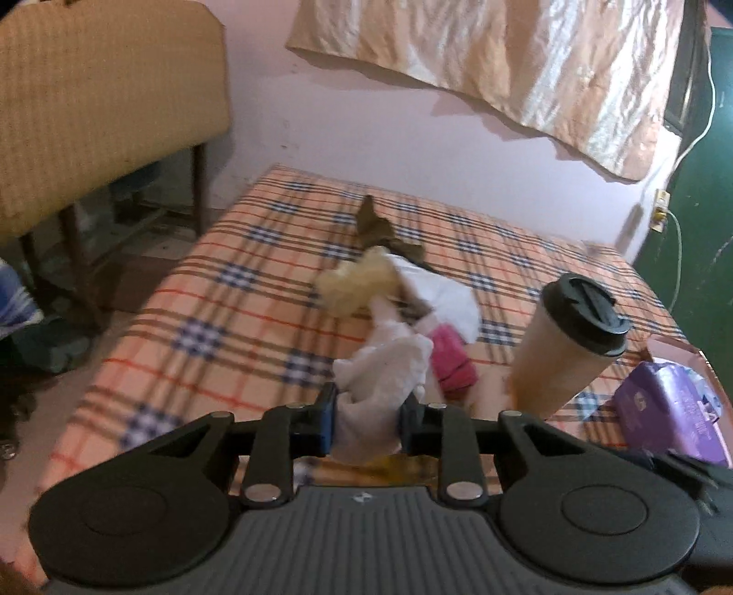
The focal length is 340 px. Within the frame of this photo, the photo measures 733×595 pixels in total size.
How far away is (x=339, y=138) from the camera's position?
3.249 ft

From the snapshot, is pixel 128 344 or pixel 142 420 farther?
pixel 128 344

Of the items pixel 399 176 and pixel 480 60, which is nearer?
pixel 480 60

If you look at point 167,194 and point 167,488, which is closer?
point 167,488

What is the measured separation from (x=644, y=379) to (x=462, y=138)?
92.7 centimetres

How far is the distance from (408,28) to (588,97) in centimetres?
61.5

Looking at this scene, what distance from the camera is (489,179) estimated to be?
1023 mm

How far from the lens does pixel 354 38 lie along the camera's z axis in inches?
28.90

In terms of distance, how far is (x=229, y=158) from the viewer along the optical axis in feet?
3.42

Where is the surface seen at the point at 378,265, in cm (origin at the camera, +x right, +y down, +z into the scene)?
(1.0, -4.4, 31.0)

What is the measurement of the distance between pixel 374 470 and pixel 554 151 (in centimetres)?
113.7

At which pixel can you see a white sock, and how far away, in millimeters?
(383, 380), 127 millimeters

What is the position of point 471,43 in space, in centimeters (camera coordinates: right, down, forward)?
(30.8, -79.8, 74.2)

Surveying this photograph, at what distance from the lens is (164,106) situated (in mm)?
575

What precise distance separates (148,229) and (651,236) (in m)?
1.98

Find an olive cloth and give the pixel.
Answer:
[383,229]

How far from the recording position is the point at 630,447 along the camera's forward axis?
10.38 inches

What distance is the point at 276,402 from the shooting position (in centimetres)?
25.4

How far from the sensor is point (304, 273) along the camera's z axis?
0.39 metres
